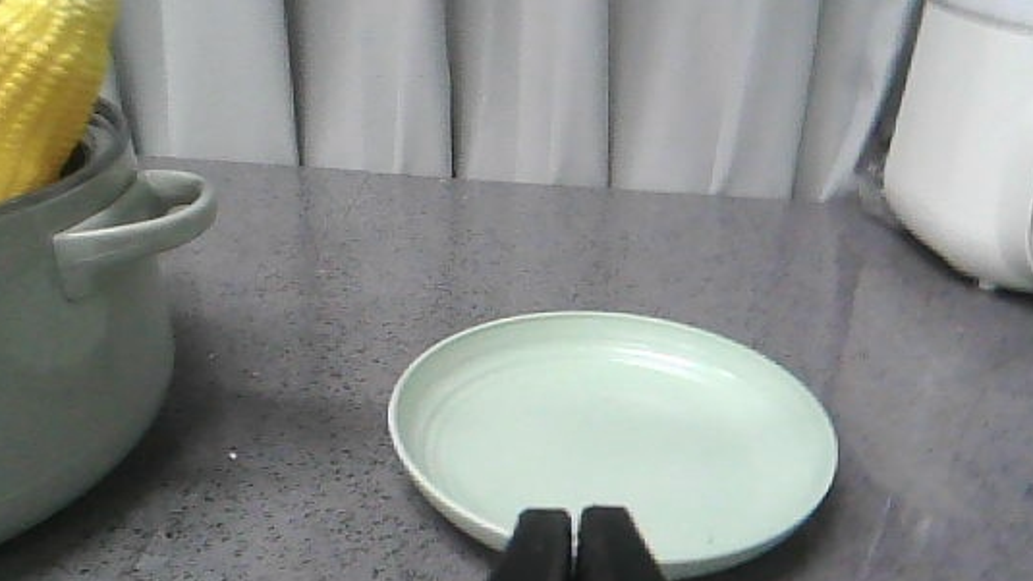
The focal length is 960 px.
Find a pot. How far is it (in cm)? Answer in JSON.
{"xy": [64, 319], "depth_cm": 32.9}
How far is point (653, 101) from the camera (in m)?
0.759
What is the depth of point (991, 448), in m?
0.471
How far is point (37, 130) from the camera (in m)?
0.312
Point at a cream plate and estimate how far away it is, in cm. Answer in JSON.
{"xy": [570, 408], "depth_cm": 45.7}
